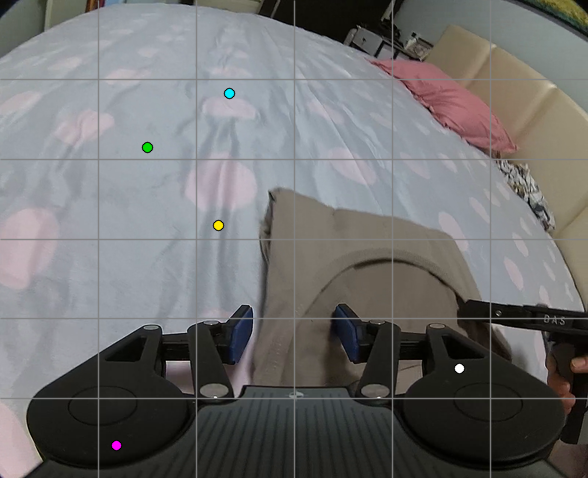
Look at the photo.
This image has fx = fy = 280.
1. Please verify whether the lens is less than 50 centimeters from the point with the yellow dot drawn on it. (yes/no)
Yes
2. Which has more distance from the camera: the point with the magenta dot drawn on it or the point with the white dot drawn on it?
The point with the white dot drawn on it is the more distant one.
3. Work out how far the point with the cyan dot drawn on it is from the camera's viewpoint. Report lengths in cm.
Estimated at 34.5 centimeters.
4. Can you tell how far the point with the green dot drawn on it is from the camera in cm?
The depth is 22.7 centimeters.
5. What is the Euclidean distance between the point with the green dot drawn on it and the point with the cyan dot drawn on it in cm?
My estimate is 17.7 centimeters.
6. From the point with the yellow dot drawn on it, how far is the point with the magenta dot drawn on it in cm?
Close to 18.1 centimeters.
